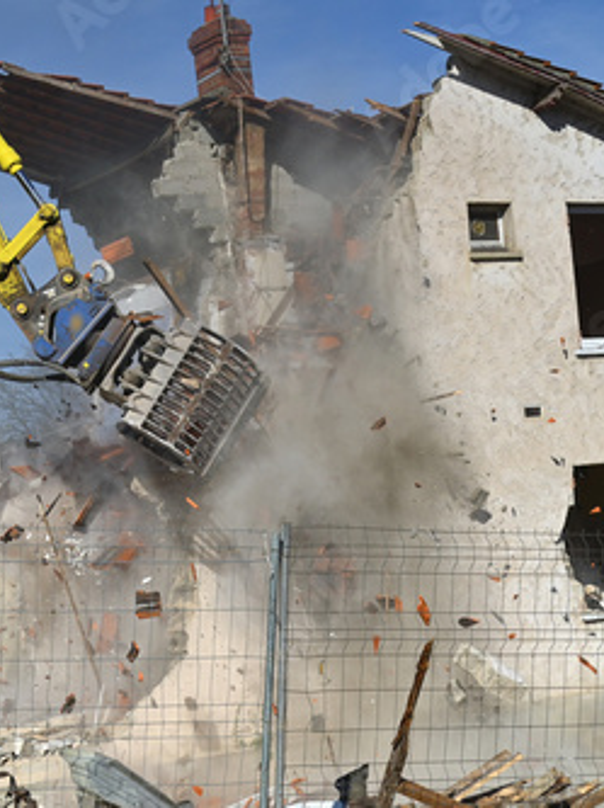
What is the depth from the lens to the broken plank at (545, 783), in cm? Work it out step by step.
Edges: (524, 800), (568, 776)
Physical size across the view: about 28.9 cm
Apparent size = sqrt((568 - 524)^2 + (800 - 776)^2) = 50 px
Focal length: about 1150 px
Distance from the camera = focal length * physical size / apparent size = 1150 * 28.9 / 50 = 664.7 cm
